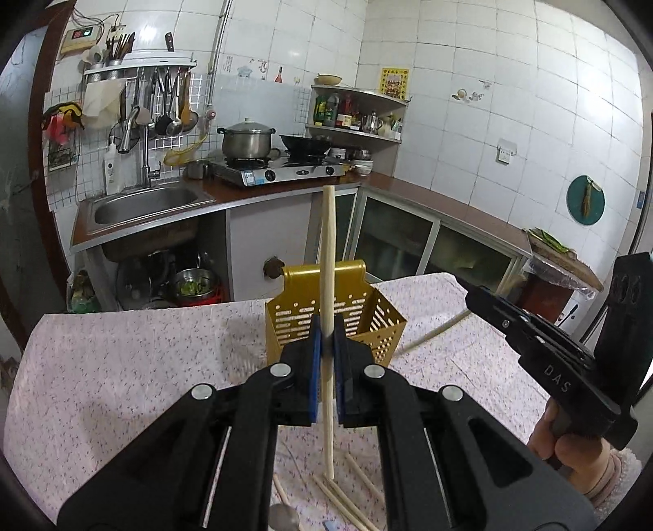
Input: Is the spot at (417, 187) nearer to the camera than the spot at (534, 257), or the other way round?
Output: the spot at (534, 257)
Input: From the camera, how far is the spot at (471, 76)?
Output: 1.23 meters
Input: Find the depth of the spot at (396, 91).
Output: 1.65 meters
